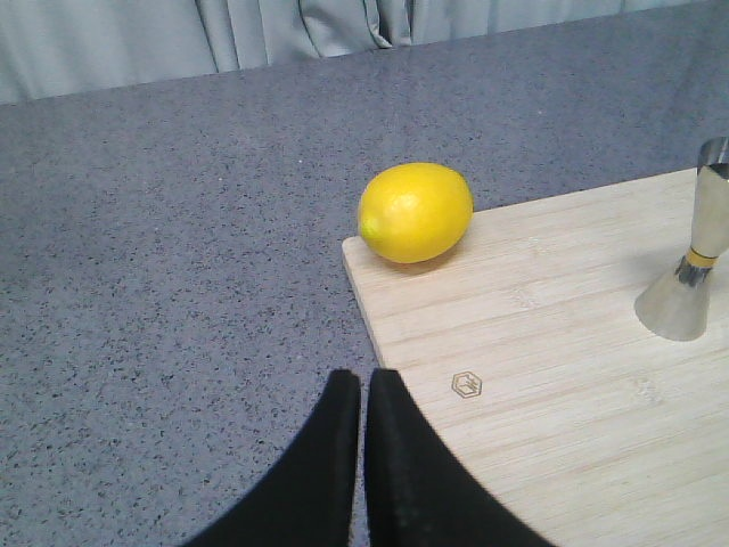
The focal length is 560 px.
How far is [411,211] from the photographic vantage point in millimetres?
340

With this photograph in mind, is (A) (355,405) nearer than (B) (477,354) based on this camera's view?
Yes

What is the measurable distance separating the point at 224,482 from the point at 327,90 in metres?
0.423

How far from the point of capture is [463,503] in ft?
0.226

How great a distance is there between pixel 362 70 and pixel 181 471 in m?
0.472

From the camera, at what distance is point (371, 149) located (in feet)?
1.708

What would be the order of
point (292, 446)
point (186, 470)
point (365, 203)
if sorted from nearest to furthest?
point (292, 446)
point (186, 470)
point (365, 203)

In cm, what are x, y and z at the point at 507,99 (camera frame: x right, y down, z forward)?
(14.7, -15.6, 58.2)

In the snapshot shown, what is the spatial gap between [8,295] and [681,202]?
495mm

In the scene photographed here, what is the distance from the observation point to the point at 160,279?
40.5 cm

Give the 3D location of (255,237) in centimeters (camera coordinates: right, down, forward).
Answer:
(-8.5, -1.0, 43.5)

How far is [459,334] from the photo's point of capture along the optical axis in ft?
1.120

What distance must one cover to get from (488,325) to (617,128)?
300 millimetres

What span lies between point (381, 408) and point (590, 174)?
0.446 metres

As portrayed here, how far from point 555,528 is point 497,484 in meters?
0.031

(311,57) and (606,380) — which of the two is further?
(311,57)

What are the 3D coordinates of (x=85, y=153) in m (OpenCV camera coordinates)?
(-0.257, -0.089, 0.522)

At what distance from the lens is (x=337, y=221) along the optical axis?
17.61 inches

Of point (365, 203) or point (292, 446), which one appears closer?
point (292, 446)

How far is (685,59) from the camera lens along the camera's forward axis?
638 mm

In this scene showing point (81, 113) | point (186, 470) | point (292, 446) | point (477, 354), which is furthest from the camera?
point (81, 113)

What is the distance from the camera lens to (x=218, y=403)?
0.331 m

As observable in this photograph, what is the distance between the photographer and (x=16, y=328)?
37.4 cm
